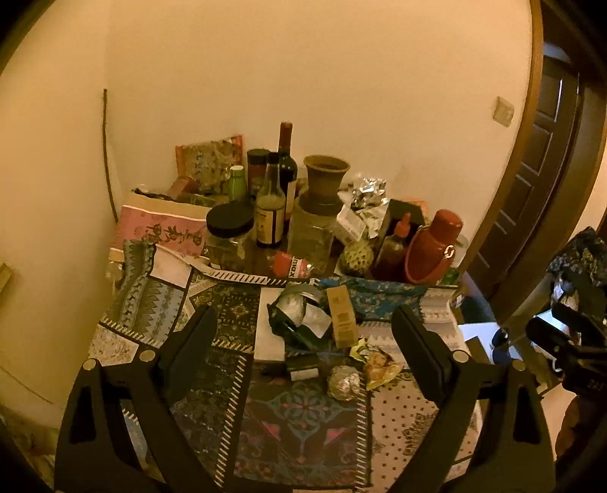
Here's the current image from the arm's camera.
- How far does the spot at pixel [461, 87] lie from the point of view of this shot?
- 45.7 cm
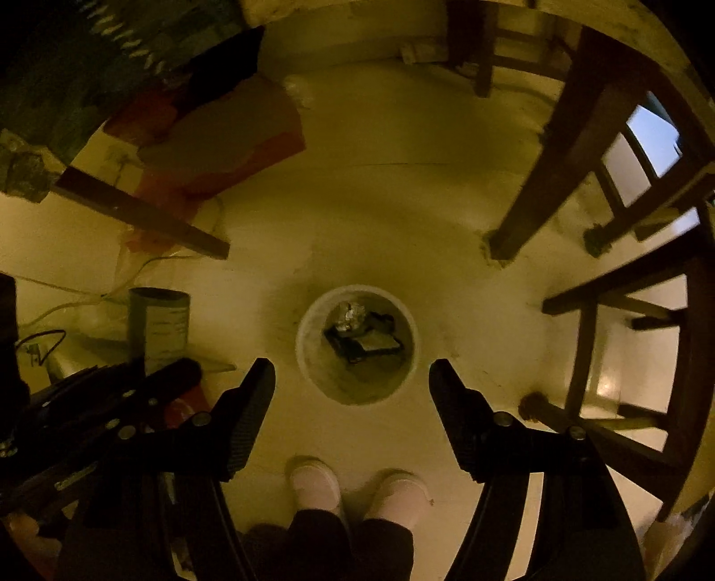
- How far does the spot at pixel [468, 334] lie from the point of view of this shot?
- 50.4 cm
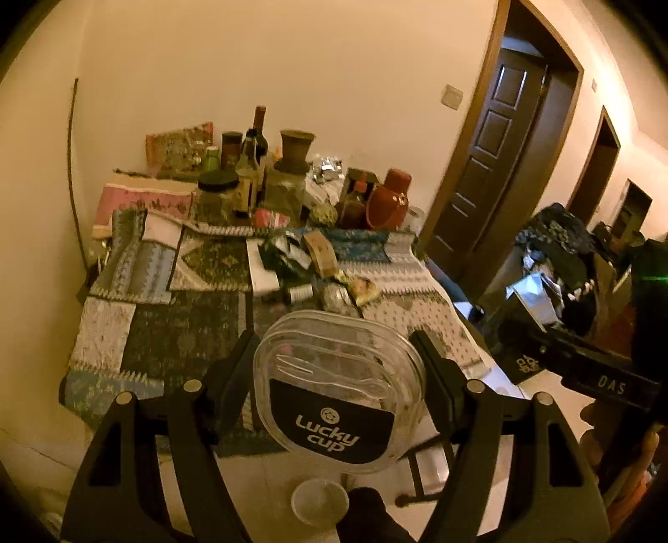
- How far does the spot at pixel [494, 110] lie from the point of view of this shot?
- 131.6 cm
